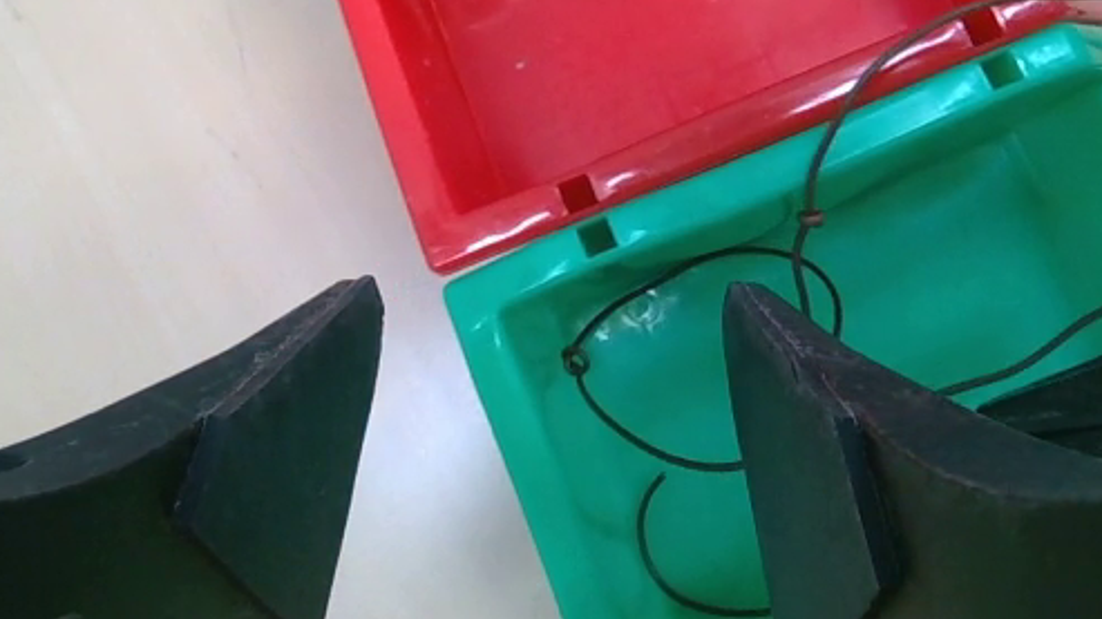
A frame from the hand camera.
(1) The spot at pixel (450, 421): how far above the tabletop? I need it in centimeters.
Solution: 0.0 centimeters
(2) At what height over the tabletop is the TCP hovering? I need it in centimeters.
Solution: 10.7 centimeters
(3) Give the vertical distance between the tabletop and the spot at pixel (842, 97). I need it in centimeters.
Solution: 8.0 centimeters
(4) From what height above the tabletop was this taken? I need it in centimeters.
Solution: 25.6 centimeters
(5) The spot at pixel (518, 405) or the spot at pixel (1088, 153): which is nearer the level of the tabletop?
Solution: The spot at pixel (1088, 153)
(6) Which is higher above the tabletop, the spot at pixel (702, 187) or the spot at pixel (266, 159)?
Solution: The spot at pixel (702, 187)
